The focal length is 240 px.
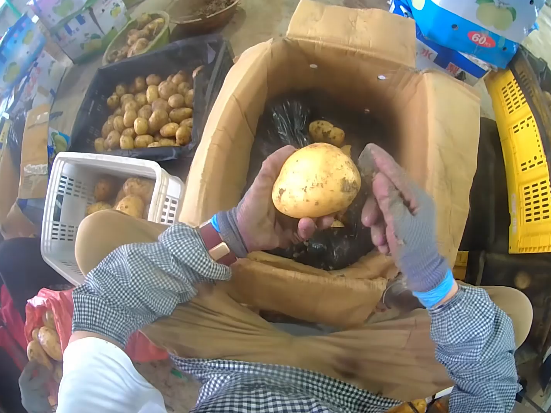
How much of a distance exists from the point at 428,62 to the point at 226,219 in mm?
663

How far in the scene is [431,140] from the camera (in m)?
0.337

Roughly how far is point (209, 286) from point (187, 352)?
5.22 inches

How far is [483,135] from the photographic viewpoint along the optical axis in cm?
47.5

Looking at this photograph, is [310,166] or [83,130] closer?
[310,166]

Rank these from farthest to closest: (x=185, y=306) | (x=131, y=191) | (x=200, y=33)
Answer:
(x=200, y=33), (x=131, y=191), (x=185, y=306)

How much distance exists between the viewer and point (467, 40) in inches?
12.79

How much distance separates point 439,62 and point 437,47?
0.166ft

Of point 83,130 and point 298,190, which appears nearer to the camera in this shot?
point 298,190

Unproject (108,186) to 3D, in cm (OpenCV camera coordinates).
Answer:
(-59.4, -6.7, 68.6)

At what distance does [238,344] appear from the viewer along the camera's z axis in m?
0.344

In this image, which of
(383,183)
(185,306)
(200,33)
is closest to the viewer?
(383,183)

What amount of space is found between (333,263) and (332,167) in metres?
0.308

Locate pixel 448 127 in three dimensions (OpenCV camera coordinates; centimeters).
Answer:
(31.4, -14.5, 33.3)

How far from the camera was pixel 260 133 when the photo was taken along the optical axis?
0.568 metres

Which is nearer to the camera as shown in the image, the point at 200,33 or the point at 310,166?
the point at 310,166

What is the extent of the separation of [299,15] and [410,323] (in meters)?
0.634

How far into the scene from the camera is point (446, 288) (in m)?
0.197

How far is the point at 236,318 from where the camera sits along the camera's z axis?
37.3cm

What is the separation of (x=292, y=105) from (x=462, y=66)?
19.92 inches

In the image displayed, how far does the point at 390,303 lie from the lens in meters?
0.541

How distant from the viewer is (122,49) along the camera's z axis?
719 mm

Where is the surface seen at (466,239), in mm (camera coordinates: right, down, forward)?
(541, 101, 513)
